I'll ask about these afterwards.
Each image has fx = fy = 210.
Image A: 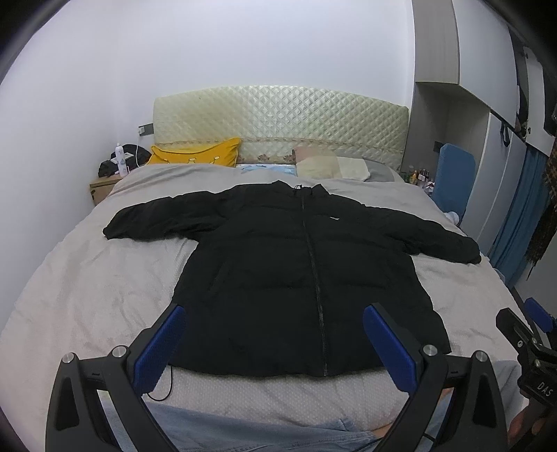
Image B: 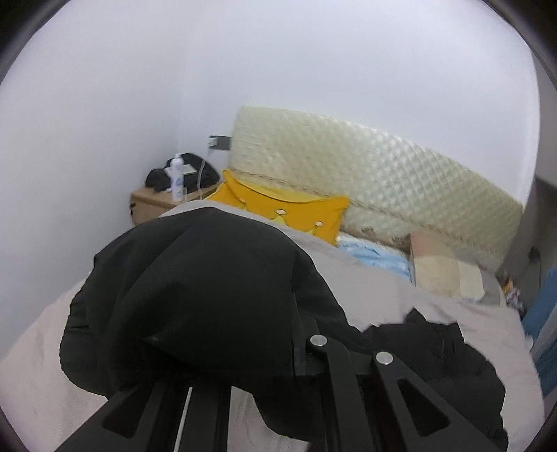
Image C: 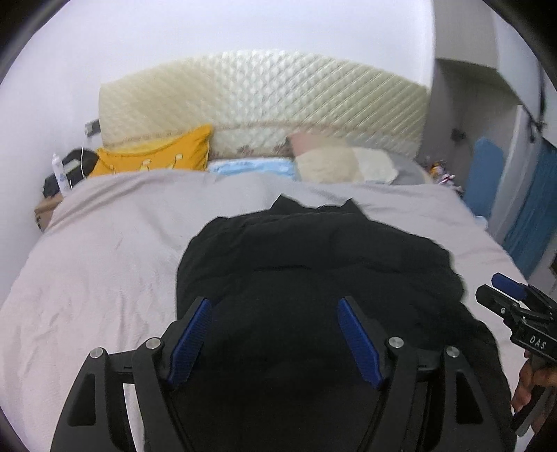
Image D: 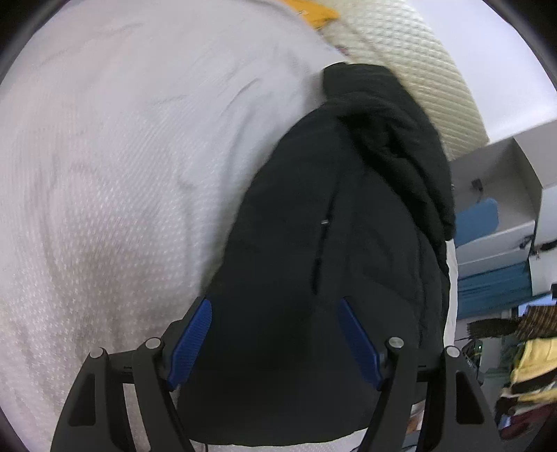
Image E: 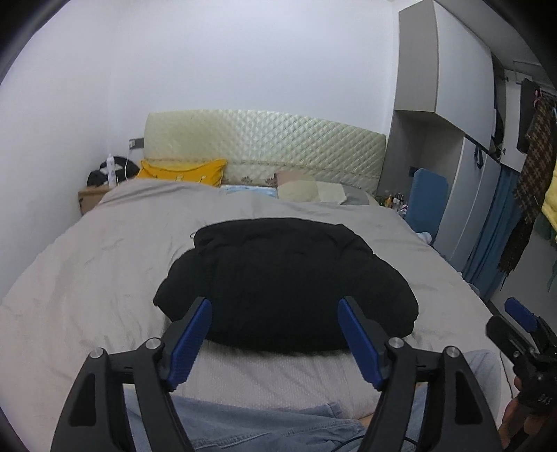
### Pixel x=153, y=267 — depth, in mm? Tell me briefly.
551 millimeters, roughly.

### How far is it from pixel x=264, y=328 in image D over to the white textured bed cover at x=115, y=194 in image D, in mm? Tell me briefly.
I get 168 millimeters.

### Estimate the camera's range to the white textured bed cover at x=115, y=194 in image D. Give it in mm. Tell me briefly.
I'd say 146 millimeters.

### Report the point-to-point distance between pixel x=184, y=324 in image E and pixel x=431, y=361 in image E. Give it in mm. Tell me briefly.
Around 110 millimeters, point to point.

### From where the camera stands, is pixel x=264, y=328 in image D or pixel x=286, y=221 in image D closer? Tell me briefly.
Pixel x=264, y=328 in image D is nearer.

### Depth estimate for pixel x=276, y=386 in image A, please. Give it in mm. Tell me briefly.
291 millimeters, roughly.

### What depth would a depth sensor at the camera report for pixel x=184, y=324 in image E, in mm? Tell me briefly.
About 85 millimeters from the camera.

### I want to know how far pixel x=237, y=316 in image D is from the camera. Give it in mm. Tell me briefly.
It's about 121 millimeters away.

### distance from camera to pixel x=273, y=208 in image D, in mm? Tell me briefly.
Somewhere near 153 millimeters.

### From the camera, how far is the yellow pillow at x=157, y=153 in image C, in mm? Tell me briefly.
The depth is 745 millimeters.

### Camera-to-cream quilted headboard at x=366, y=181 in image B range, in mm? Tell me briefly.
It's 900 millimeters away.

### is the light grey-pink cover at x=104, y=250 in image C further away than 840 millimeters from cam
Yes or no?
No

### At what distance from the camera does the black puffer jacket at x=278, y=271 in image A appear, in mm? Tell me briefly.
Looks like 449 millimeters.

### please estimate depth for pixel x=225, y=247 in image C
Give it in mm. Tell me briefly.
About 274 millimeters.

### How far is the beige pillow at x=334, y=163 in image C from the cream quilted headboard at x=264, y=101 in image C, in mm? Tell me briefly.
About 434 millimeters apart.

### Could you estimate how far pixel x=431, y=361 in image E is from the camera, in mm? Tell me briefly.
It's 61 millimeters away.

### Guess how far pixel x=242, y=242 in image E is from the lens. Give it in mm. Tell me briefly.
Around 481 millimeters.

